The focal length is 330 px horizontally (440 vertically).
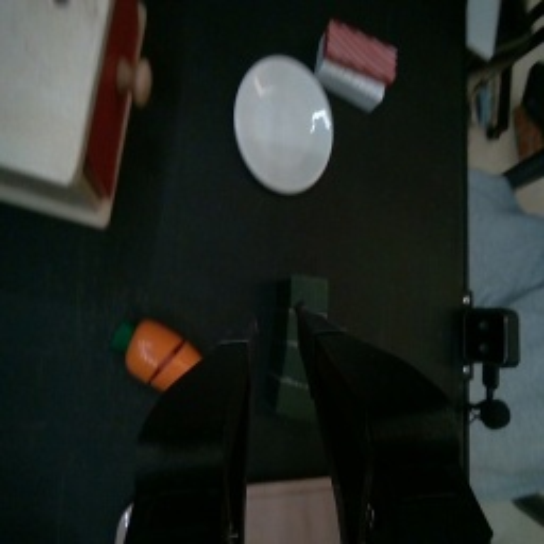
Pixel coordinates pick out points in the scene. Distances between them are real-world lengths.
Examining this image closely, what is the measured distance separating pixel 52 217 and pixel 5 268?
1.76 inches

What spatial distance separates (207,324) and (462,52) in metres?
0.411

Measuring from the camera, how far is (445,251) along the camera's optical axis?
0.395 m

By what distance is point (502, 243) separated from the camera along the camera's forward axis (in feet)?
1.872

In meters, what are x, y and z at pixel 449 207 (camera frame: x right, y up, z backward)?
(0.213, 0.061, -0.400)

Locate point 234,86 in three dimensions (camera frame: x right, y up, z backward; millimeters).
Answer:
(-38, 140, -328)

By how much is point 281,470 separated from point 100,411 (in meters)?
0.167

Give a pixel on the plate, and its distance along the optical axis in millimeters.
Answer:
(283, 120), 337 millimeters

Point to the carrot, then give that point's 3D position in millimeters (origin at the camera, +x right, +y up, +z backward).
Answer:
(158, 355), at (-90, -48, -262)

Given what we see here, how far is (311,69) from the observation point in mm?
357

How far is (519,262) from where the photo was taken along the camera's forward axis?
582 mm

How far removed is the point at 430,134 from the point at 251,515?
0.372 m

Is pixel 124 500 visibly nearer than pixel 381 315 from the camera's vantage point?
Yes

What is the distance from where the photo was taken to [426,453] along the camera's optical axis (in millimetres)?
72

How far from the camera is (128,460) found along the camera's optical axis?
279 mm

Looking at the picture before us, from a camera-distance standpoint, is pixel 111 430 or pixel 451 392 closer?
pixel 111 430

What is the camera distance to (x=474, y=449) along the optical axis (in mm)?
511

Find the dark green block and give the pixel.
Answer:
[309, 304]

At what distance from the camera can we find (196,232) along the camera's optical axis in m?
0.308
